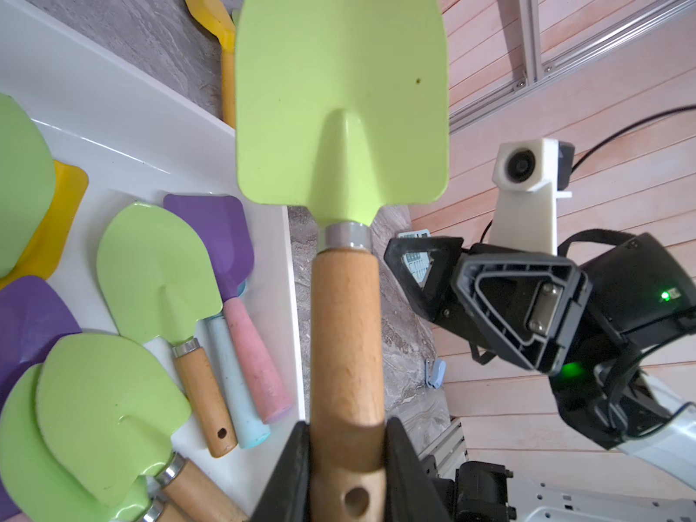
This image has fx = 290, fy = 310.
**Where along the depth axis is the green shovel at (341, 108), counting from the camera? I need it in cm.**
It's 8.8 centimeters away.

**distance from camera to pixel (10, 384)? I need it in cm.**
I'd estimate 15.4 centimeters.

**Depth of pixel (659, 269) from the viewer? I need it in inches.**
7.7 inches, roughly.

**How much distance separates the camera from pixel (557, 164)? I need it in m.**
0.195 meters from the camera.

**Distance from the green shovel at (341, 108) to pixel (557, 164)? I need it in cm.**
The distance is about 17.8 centimeters.

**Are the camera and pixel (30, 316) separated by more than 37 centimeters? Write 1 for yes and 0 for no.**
0

